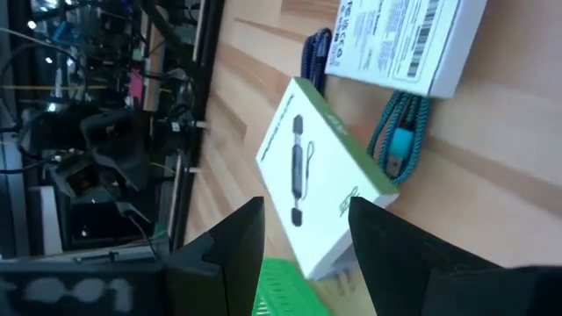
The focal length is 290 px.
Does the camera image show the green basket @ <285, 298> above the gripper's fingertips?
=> No.
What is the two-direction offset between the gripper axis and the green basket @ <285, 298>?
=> It's 0.8 cm to the left and 12.9 cm down.
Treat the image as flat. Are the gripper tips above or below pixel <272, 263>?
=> The gripper tips appear above pixel <272, 263> in the image.
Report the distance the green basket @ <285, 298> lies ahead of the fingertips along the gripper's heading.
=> The green basket @ <285, 298> is 8.3 cm ahead.
